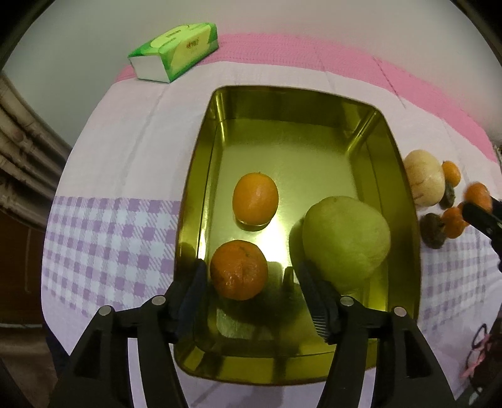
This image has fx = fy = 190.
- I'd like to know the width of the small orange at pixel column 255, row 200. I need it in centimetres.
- The small orange at pixel column 255, row 200: about 3.4 centimetres.
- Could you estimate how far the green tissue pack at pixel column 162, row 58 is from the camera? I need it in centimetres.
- The green tissue pack at pixel column 162, row 58 sits about 18.7 centimetres away.
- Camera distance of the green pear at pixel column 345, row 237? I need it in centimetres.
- Maybe 9.7 centimetres.
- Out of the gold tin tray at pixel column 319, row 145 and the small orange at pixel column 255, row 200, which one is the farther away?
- The gold tin tray is more distant.
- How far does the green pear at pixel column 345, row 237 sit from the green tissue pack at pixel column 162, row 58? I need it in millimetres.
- Roughly 307 millimetres in a straight line.
